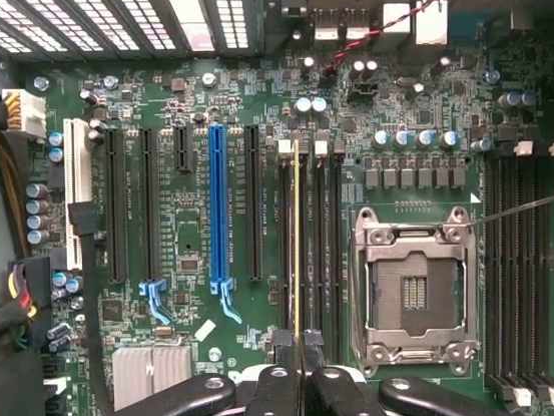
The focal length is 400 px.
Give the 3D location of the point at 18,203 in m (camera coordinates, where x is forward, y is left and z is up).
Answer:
(0.225, 0.150, 0.002)

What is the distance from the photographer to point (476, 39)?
0.240 meters

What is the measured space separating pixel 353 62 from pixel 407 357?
179 millimetres

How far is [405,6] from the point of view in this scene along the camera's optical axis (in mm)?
211

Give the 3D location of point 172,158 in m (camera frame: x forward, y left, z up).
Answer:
(0.237, 0.062, 0.029)

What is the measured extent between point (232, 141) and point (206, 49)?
5.4cm

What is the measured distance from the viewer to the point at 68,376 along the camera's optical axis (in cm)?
23.4

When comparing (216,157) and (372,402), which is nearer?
(372,402)

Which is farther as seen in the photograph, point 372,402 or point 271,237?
point 271,237

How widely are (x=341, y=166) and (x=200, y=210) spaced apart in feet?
0.286

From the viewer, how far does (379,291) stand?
23.4cm

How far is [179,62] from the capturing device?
238 mm

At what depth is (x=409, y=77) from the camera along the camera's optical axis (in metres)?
0.236

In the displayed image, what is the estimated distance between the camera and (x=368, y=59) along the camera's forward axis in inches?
9.36

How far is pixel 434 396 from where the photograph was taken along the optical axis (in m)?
0.094

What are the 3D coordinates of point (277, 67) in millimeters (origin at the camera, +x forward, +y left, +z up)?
(238, 0, 84)

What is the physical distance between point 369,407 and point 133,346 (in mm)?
186

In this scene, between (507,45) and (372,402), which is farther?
(507,45)

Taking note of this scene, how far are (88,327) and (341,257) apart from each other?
154mm

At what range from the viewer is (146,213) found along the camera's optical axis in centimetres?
23.0

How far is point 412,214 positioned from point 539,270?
3.31 inches
